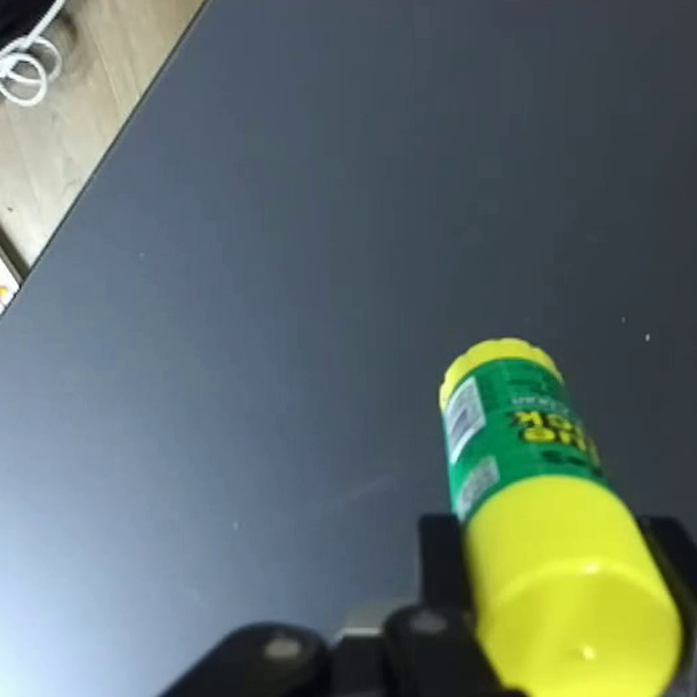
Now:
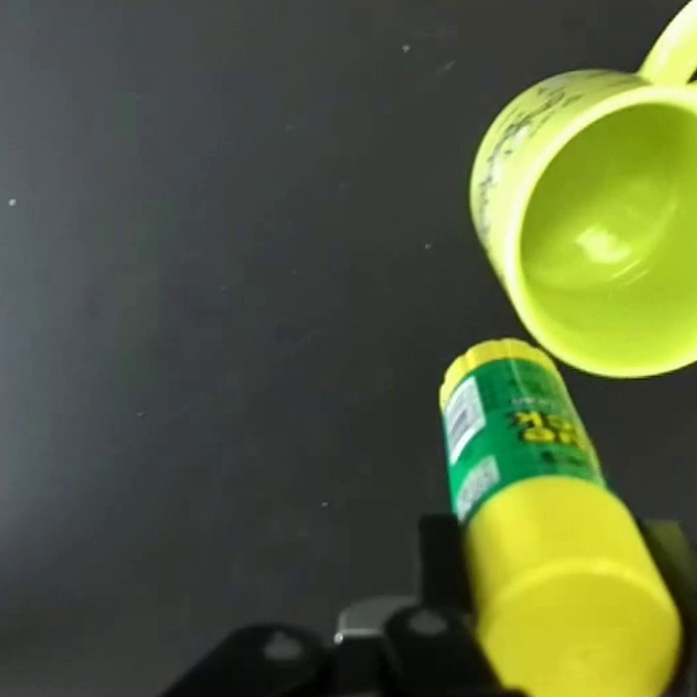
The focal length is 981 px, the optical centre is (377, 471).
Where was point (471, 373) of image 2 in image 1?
moved
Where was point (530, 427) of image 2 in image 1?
moved
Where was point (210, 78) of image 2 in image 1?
out of view
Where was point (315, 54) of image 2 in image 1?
out of view
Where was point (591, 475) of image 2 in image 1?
moved
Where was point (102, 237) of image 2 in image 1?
out of view
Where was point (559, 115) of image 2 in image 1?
out of view
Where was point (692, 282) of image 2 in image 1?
out of view
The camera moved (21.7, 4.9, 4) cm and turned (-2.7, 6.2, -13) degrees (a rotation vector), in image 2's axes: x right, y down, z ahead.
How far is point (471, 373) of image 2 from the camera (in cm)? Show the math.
Match in image 1: it moved, so can't triangulate
Depth ≈ 20.8 cm
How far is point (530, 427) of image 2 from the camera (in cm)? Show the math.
Match in image 1: it moved, so can't triangulate
Depth ≈ 17.8 cm
